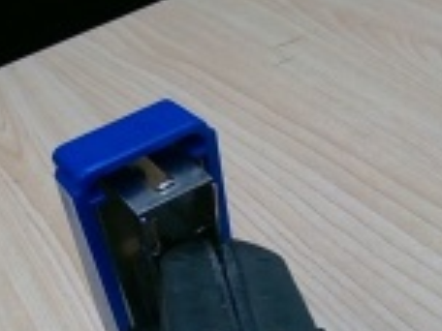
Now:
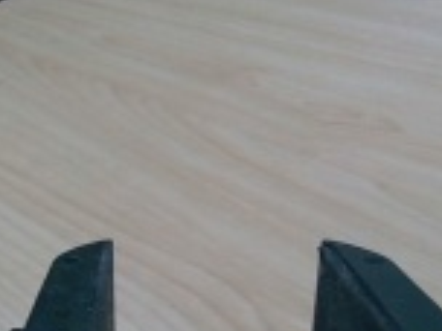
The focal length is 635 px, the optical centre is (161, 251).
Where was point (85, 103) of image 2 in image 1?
[410, 68]
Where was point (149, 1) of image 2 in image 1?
out of view
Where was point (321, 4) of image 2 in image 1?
out of view
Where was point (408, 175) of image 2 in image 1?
out of view
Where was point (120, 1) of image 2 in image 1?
out of view
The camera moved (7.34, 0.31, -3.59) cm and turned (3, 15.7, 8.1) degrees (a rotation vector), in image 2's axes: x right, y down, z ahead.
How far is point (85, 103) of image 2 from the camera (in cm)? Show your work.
Same point in image 1: (410, 68)
Lens distortion: small
Corrected for the turn = (410, 68) rotated by (-3, -15.7, -8.1) degrees = (200, 94)
Shift in x = 200 - 85 = 115 px
Pixels from centre = 200 - 161 = 39 px
Depth = (focal length × move right - pixels from centre × move ahead) / shift = (635 × 7.34 - 39 × (-3.59)) / 115 = (4660.9 - (-140.01)) / 115 = 4800.91 / 115 = 41.7 cm
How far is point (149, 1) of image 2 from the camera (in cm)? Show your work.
Same point in image 1: out of view, so can't triangulate
Estimated depth ≈ 53.6 cm
